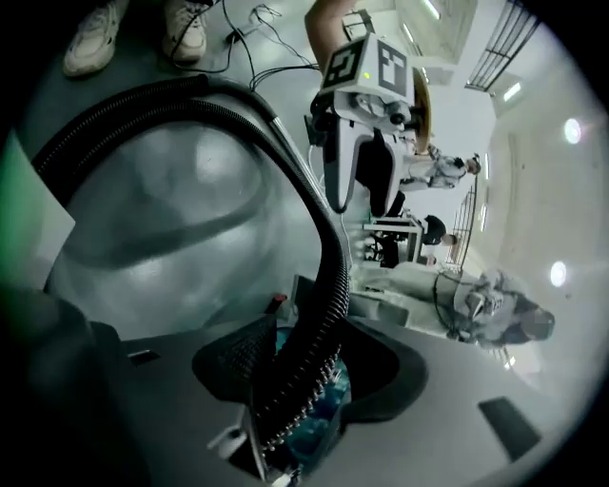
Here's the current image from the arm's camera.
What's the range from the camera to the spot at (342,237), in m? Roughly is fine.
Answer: 1.17
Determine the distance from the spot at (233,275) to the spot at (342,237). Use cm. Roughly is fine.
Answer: 96
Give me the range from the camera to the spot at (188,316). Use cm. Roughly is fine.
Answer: 24
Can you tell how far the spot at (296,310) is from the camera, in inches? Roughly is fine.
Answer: 17
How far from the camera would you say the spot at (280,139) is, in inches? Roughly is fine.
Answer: 17
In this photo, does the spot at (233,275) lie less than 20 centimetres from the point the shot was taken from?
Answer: nope
